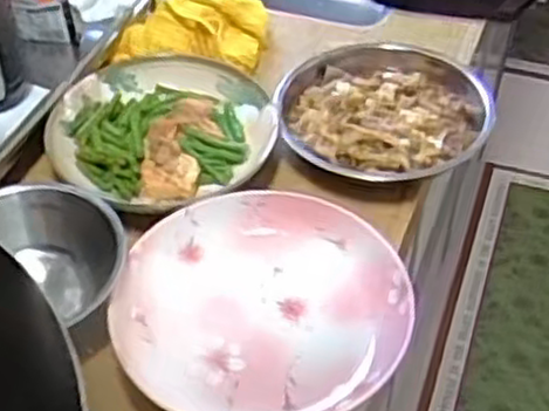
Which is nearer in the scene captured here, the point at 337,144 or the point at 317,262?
the point at 317,262

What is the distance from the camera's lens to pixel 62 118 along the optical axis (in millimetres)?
750

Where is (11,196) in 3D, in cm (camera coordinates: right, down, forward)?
(-20.3, -0.7, 65.1)

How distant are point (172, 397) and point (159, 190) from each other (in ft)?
0.65

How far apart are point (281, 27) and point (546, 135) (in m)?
1.09

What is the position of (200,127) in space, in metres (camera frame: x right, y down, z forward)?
(-0.065, -0.069, 0.756)

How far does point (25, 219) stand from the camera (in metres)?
0.66

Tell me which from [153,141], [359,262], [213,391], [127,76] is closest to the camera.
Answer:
[213,391]

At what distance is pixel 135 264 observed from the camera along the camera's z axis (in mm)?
640

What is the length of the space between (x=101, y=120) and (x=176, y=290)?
0.19 meters

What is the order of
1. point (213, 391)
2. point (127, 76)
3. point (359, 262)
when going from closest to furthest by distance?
1. point (213, 391)
2. point (359, 262)
3. point (127, 76)

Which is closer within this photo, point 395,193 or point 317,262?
point 317,262

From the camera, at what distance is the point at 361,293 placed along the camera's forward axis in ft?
2.08

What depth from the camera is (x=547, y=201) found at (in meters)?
1.81

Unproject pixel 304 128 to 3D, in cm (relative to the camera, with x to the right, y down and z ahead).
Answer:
(2.6, -6.8, 75.6)

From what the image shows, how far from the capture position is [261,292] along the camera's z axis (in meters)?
0.65

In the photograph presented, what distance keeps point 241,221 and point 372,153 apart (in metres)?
0.13

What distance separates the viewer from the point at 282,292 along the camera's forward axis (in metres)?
0.65

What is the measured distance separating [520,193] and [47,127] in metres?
1.30

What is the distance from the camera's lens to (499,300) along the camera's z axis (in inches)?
63.95

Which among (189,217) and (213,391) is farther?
(189,217)

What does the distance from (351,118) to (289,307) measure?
199 mm

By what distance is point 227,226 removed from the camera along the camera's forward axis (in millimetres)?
675
